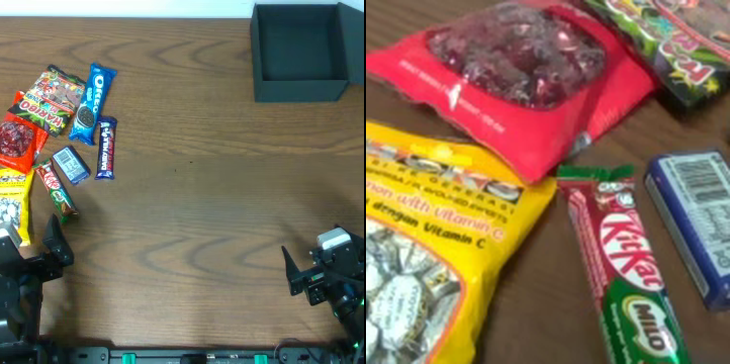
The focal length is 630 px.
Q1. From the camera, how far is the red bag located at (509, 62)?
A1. 30.9 cm.

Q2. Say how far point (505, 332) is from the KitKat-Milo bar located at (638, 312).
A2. 5.2 cm.

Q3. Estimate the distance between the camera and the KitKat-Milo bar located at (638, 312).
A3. 24.1 cm.

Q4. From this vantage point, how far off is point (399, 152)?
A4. 28.0 cm.

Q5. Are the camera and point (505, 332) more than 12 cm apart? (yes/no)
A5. Yes.

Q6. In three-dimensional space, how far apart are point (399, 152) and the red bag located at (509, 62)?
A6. 7.0 cm.

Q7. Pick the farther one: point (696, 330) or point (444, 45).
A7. Point (444, 45).

